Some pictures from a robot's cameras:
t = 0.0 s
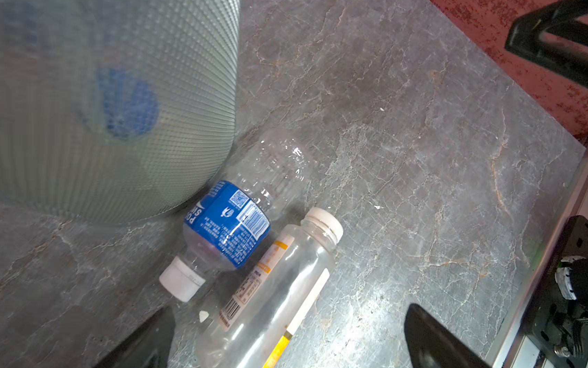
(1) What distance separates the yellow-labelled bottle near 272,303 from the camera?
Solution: The yellow-labelled bottle near 272,303 sits about 0.179 metres away.
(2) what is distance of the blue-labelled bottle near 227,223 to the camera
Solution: Maybe 0.181 metres.
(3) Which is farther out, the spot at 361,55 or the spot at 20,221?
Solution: The spot at 361,55 is the farther one.
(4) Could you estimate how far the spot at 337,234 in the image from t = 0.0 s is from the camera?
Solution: The spot at 337,234 in the image from t = 0.0 s sits about 0.219 metres away.
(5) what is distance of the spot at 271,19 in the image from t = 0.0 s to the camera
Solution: I'd estimate 0.351 metres.
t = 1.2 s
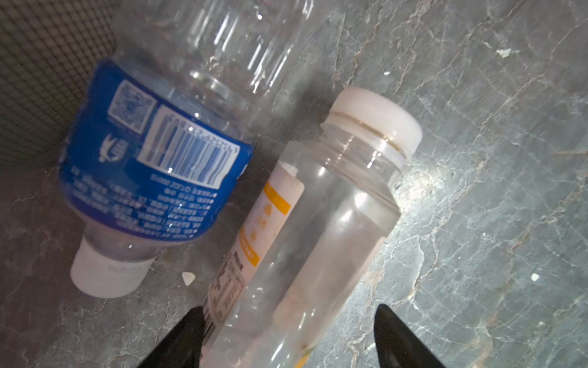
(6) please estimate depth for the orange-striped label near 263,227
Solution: It's 0.089 metres away.
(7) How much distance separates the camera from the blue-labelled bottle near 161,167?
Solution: The blue-labelled bottle near 161,167 sits about 0.076 metres away.
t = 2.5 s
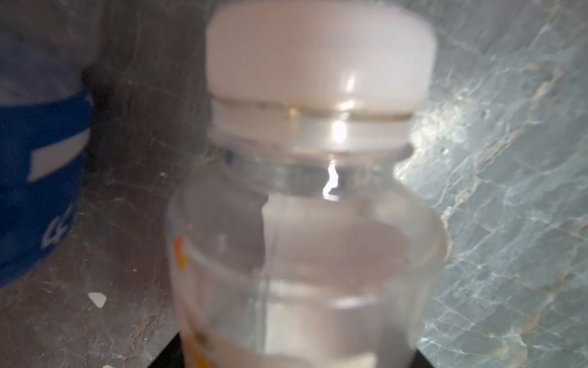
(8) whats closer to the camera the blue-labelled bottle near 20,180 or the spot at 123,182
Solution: The blue-labelled bottle near 20,180 is in front.
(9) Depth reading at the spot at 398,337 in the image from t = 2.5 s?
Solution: Roughly 0.078 metres from the viewpoint.
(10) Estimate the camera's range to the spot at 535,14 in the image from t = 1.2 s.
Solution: Somewhere near 0.124 metres.
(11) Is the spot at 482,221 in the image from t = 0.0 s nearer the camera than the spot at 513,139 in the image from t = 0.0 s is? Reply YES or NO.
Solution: YES
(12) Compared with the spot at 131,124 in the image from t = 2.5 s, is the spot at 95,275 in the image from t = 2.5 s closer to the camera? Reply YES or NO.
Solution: NO
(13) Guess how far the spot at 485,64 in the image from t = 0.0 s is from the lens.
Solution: That's 0.427 metres.
